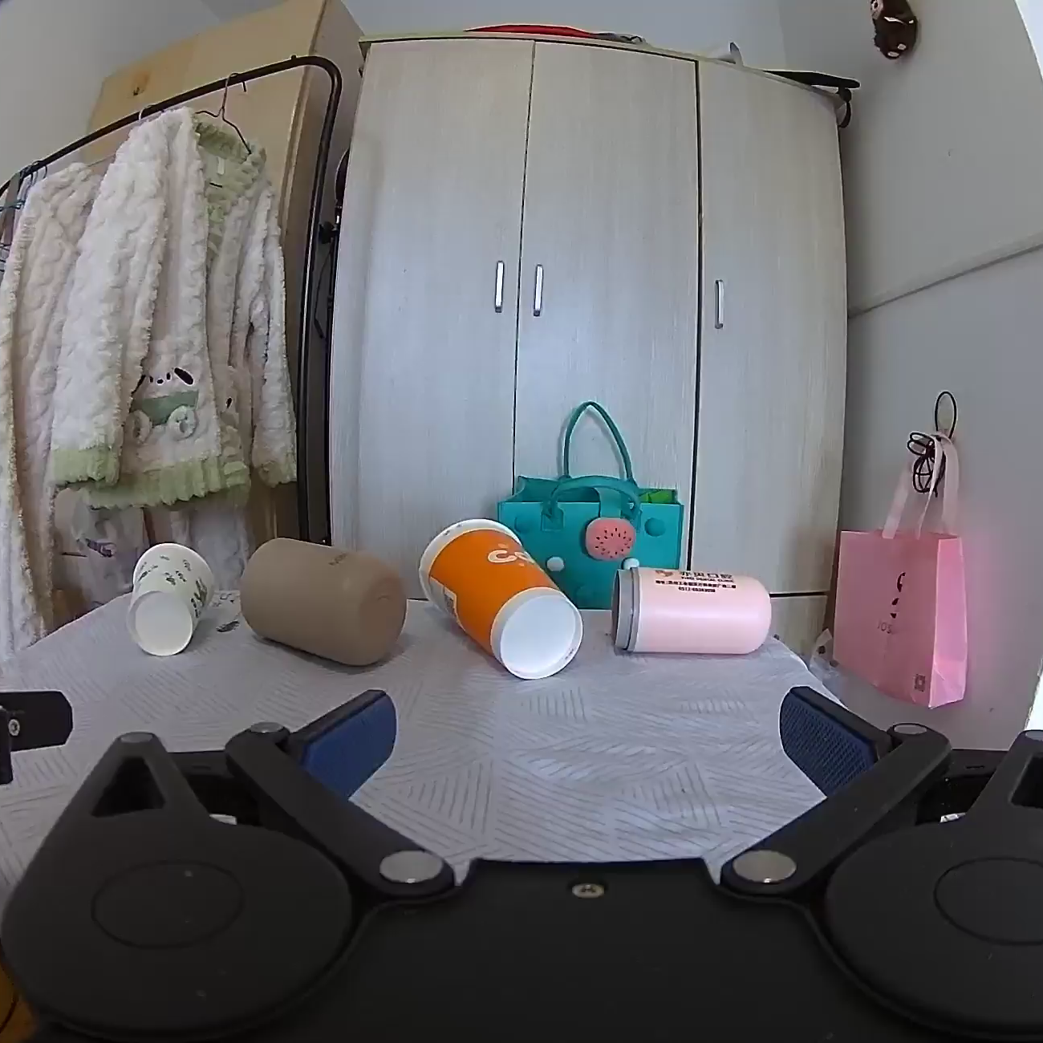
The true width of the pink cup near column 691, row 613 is 2.4 inches.
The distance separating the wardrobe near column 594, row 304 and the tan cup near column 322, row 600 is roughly 35.3 inches.
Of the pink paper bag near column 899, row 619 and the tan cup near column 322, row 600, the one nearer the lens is the tan cup.
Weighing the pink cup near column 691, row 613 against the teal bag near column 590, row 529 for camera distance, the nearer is the pink cup.
